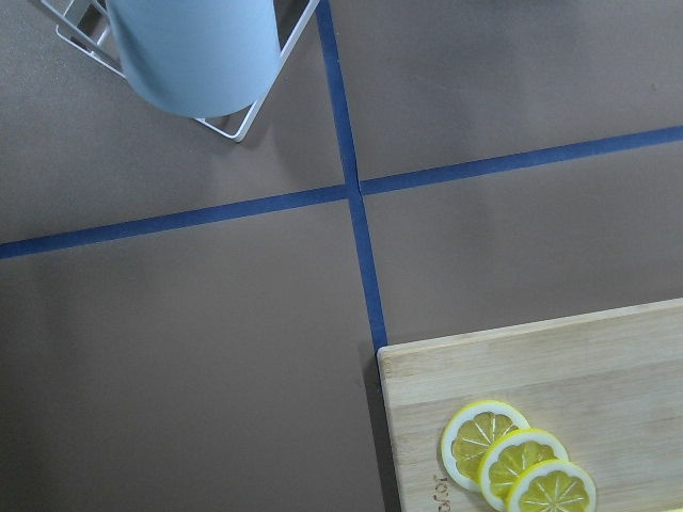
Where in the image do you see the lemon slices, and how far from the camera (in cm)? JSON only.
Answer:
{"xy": [518, 470], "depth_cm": 30.9}

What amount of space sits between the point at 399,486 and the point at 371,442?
3.2cm

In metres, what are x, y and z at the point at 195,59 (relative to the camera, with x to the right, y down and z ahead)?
(-0.060, -0.082, 0.203)

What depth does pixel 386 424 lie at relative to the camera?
0.330 meters

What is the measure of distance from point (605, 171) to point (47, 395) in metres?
0.398

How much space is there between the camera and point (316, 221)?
1.071 ft

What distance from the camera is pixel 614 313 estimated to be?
1.047 ft

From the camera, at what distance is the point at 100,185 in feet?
1.066

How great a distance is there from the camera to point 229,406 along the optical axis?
0.330 metres

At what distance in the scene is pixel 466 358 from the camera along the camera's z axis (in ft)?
1.032

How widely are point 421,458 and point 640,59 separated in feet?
0.975

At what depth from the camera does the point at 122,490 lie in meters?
0.330

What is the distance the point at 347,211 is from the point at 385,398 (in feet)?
0.404

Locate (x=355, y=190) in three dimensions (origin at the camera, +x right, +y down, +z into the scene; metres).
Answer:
(0.009, -0.045, 0.326)

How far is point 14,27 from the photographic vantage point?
1.056 ft
